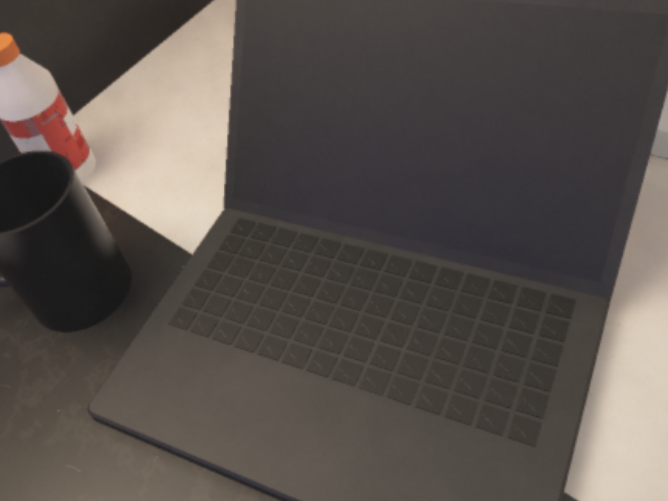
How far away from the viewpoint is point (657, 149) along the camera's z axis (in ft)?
1.805

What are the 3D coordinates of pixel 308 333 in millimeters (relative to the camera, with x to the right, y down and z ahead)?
(-18, 58, 474)

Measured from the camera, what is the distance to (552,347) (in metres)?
0.444

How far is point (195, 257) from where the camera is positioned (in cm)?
53.6

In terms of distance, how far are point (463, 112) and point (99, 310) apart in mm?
305

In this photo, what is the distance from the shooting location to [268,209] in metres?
0.552

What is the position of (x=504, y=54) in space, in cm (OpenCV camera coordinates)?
(11.0, -12.7, 45.0)

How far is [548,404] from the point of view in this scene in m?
0.420

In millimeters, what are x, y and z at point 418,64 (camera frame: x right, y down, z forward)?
(57, -128, 474)

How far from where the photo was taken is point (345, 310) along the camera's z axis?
0.483m

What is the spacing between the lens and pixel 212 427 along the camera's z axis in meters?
0.437

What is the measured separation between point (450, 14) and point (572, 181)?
13.6 cm

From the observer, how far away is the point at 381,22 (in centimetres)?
47.7

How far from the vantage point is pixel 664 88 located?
16.55 inches
